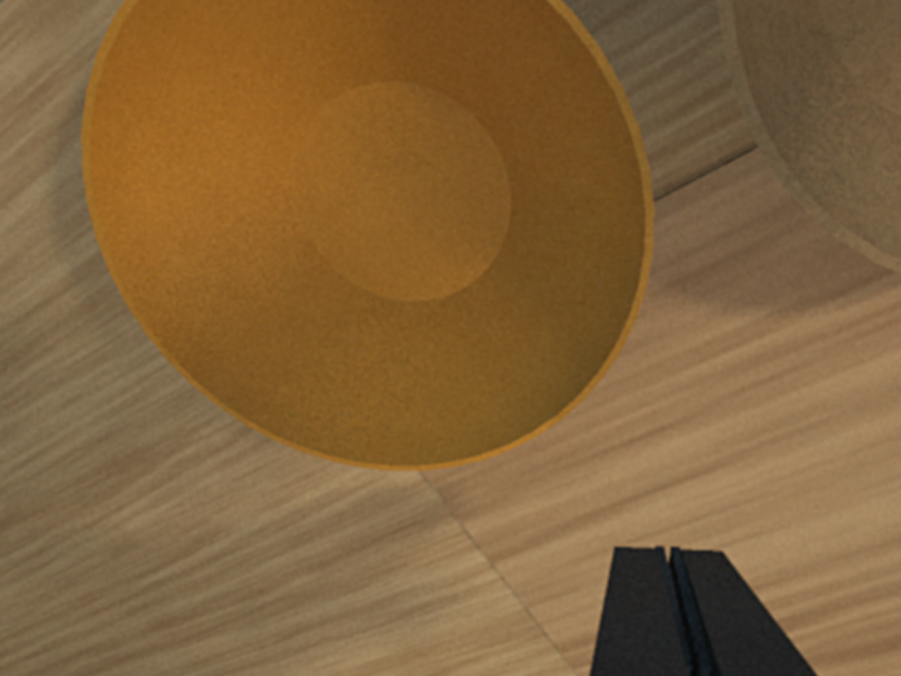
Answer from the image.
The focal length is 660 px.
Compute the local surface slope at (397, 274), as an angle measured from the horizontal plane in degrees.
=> 0 degrees.
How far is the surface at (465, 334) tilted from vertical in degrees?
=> 47 degrees.
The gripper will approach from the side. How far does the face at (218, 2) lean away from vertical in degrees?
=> 39 degrees.
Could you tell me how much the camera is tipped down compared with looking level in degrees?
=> 61 degrees.
